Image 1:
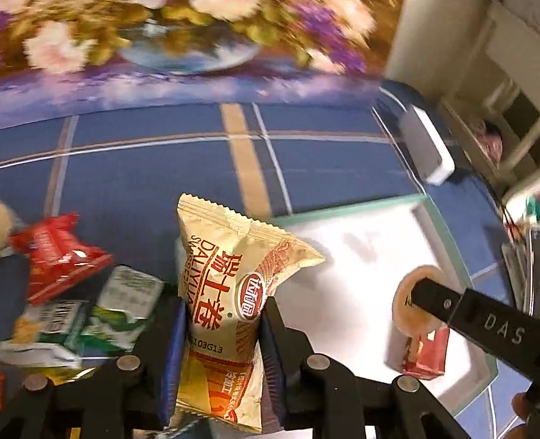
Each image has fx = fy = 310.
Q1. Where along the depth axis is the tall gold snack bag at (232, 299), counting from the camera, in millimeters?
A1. About 108 millimeters from the camera.

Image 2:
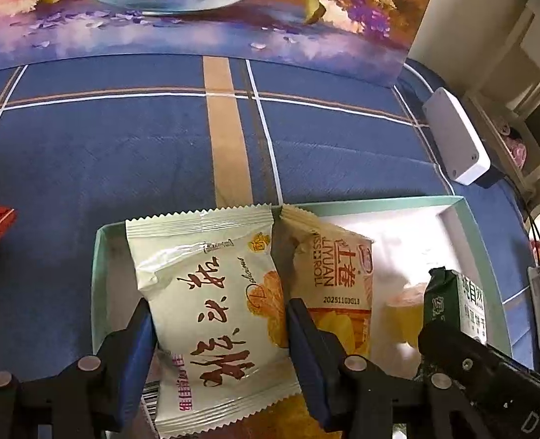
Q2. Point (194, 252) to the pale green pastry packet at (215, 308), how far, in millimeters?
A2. Looks like 25 millimeters.

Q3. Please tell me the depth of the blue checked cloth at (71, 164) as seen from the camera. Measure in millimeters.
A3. It's roughly 180 millimeters from the lens.

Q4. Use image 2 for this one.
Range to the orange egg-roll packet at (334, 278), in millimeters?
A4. Its depth is about 149 millimeters.

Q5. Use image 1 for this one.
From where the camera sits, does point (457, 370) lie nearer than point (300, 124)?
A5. yes

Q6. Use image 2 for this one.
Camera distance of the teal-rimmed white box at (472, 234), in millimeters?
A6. Somewhere near 236 millimeters.

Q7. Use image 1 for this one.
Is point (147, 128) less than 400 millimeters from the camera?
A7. yes

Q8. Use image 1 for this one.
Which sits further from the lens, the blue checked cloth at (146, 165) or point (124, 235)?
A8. The blue checked cloth at (146, 165) sits farther back.

